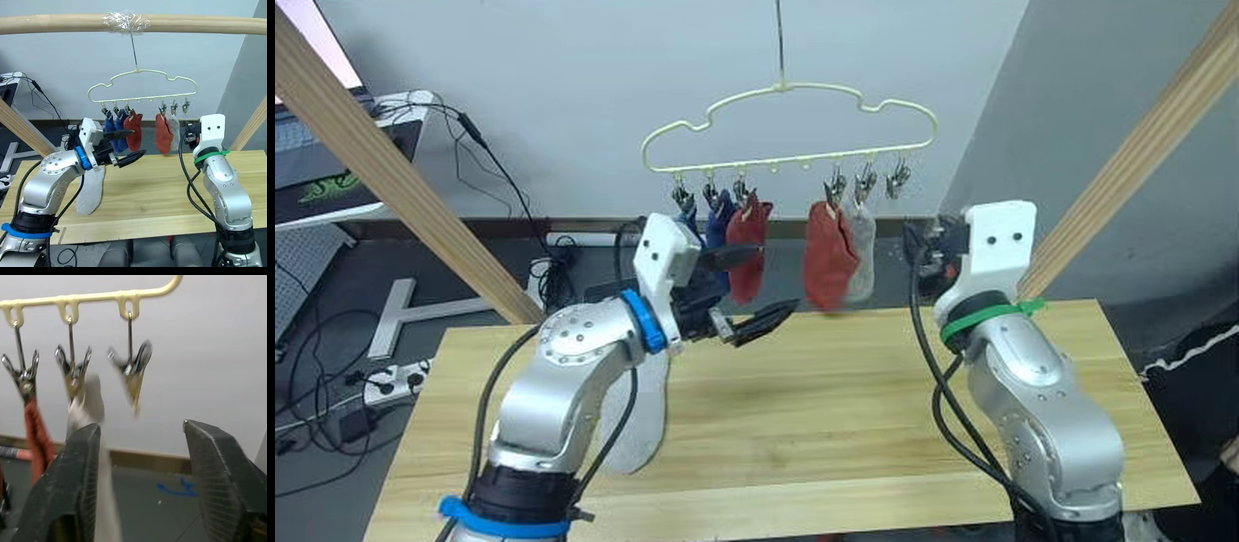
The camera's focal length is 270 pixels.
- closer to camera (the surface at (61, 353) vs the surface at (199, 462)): surface at (199, 462)
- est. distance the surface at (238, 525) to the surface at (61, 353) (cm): 17.7
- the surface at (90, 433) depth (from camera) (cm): 8.6
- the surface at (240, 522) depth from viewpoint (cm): 6.4
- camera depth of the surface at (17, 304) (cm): 22.2
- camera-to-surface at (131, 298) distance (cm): 21.9
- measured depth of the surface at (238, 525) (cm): 6.4
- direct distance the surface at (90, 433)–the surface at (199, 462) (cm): 3.7
